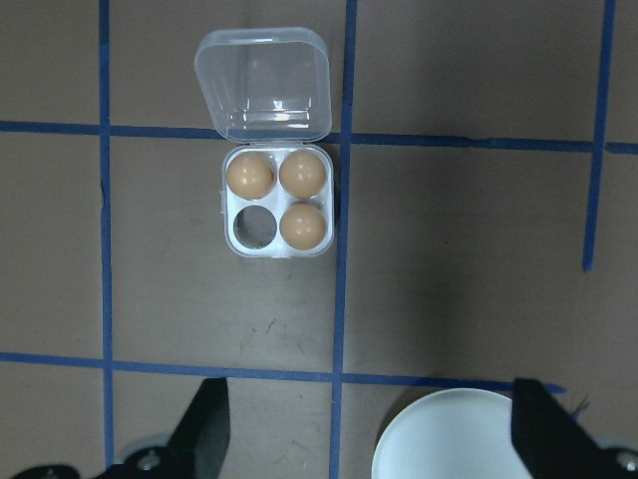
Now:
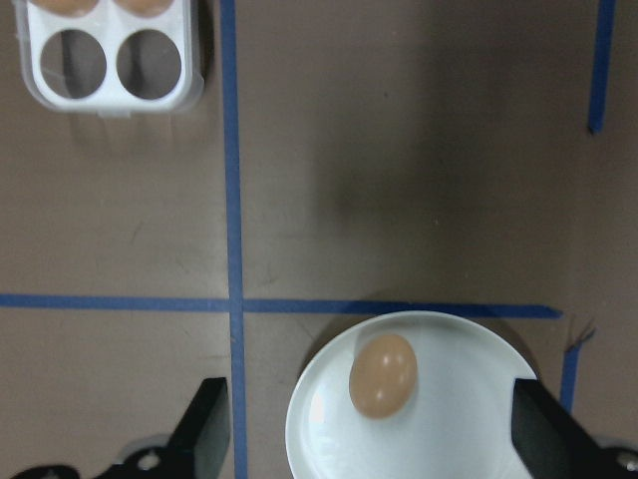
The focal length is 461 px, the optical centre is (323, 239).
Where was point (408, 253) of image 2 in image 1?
[459, 346]
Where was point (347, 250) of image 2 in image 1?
[417, 343]
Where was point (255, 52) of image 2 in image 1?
[361, 211]
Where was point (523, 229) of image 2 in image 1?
[538, 332]
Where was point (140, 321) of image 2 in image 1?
[268, 387]
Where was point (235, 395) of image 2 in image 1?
[332, 441]
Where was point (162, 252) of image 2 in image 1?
[288, 340]
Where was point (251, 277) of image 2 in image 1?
[349, 359]
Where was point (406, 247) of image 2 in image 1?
[457, 342]
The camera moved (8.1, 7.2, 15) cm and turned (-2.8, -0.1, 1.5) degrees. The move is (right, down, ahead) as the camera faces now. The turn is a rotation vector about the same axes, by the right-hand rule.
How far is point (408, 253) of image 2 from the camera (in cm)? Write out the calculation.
Match in image 1: (459, 346)
Lens distortion: small
Corrected for the turn = (459, 346) rotated by (2.8, 0.1, -1.5) degrees = (461, 319)
Shift in y = 319 − 253 = 66 px
Pixels from centre = 319 − 239 = 80 px
Depth = (focal length × move down − pixels from centre × move ahead) / shift = (461 × 7.2 − 80 × 15) / 66 = (3319.2 − 1200) / 66 = 2119.2 / 66 = 32.1 cm
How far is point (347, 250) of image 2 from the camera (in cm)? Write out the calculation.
Match in image 1: (417, 343)
Lens distortion: small
Corrected for the turn = (417, 343) rotated by (2.8, 0.1, -1.5) degrees = (419, 317)
Shift in x = 419 − 347 = 72 px
Pixels from centre = 419 − 323 = 96 px
Depth = (focal length × move right − pixels from centre × move ahead) / shift = (461 × 8.1 − 96 × 15) / 72 = (3734.1 − 1440) / 72 = 2294.1 / 72 = 31.9 cm
